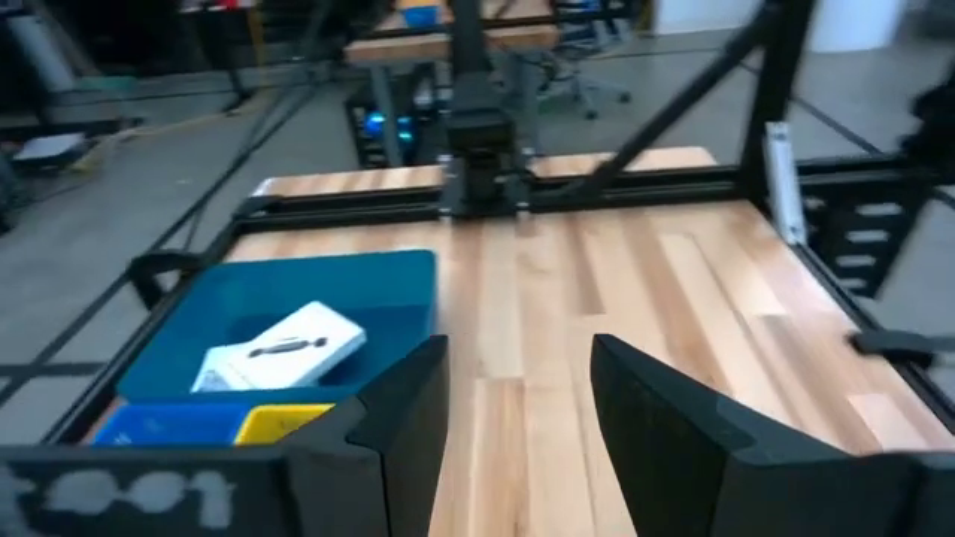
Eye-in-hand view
What translation, sideways and vertical only, points the jaws at the small blue basket at (143,424)? Reply in plain English.

0.28 m left and 0.19 m down.

How far forward must the end effector still travel before its fingertips draw level with the small blue basket at (143,424)? Reply in plain English.

About 0.22 m along the axis.

